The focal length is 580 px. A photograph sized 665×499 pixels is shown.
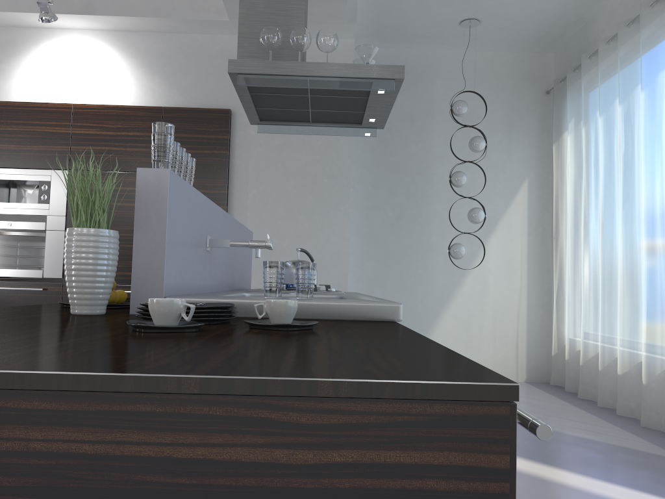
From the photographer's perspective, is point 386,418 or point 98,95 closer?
point 386,418

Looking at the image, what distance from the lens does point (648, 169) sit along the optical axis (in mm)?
4185

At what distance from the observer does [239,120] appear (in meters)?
5.22

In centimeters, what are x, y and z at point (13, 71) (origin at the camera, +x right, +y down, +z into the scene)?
(-288, -160, 520)

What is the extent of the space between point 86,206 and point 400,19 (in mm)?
4566

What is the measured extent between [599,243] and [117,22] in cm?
462

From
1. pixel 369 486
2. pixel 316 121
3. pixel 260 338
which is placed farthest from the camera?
pixel 316 121

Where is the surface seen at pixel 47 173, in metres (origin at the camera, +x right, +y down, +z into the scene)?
(-2.52, -0.67, 5.09)

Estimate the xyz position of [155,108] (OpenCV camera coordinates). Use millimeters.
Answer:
(-1581, -1262, 5144)

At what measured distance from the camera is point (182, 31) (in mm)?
5210

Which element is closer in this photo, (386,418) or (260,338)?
(386,418)

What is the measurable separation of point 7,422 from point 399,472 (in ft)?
1.47

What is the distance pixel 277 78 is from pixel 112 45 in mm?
2999

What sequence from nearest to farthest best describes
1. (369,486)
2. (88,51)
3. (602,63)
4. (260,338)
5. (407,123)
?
(369,486), (260,338), (602,63), (88,51), (407,123)

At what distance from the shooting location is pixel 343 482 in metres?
0.66

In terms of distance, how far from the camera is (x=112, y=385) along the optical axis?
0.65m

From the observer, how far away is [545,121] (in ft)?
20.2

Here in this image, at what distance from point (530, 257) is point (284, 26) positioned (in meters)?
3.91

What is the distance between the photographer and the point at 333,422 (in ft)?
2.17

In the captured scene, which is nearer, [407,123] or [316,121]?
[316,121]

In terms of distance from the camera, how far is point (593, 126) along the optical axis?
16.8 feet

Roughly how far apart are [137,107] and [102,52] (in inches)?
24.9

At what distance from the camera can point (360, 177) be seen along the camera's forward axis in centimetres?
608
